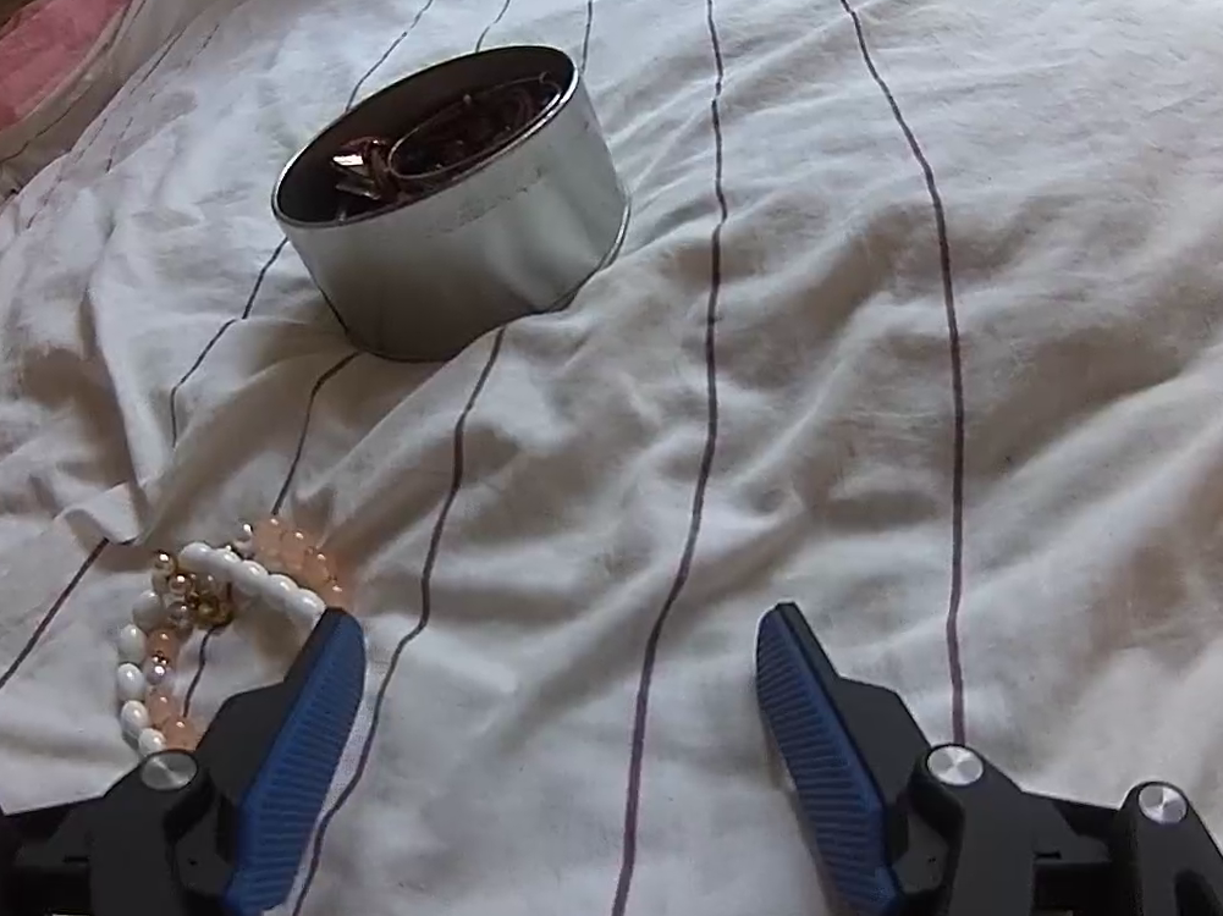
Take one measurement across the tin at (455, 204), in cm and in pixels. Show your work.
Actual span ~ 8.3 cm
Edge pixels: (309, 272), (604, 137)
Span in pixels = sqrt((604 - 309)**2 + (272 - 137)**2) = 324 px
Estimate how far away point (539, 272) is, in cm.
18.3
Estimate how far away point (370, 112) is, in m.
0.227
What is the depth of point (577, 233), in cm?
18.4
